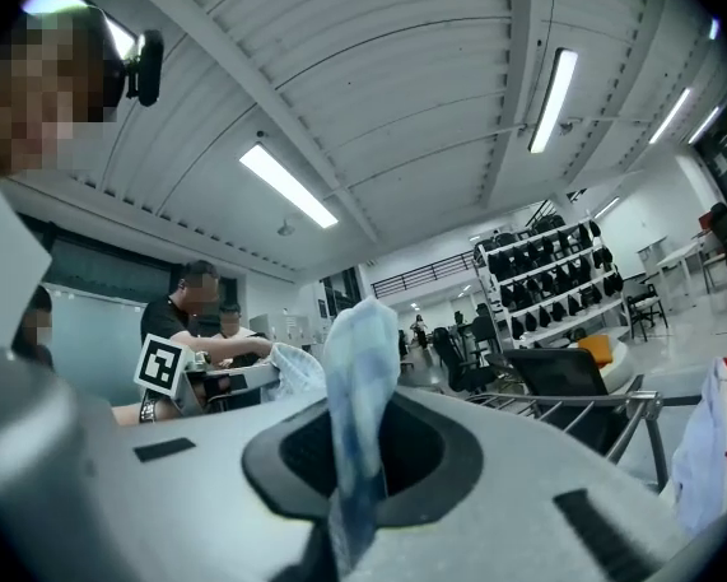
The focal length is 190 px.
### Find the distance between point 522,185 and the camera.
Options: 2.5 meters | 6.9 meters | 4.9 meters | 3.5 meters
2.5 meters

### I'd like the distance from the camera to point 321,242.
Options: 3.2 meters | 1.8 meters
3.2 meters

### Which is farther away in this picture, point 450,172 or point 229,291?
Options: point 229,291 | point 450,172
point 229,291

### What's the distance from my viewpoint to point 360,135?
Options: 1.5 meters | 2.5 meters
1.5 meters

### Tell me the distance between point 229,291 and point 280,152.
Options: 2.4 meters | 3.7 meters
2.4 meters

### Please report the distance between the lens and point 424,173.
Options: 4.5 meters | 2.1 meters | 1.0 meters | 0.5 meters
2.1 meters

